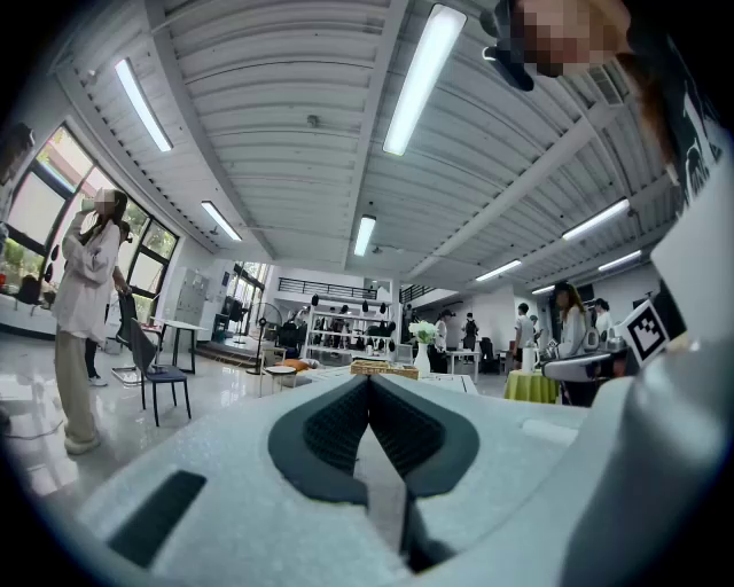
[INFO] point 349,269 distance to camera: 4.68 metres
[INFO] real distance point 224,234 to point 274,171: 2.60 metres
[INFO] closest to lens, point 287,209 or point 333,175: point 333,175
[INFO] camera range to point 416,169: 1.80 metres
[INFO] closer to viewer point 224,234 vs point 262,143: point 262,143
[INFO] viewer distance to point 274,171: 1.87 metres
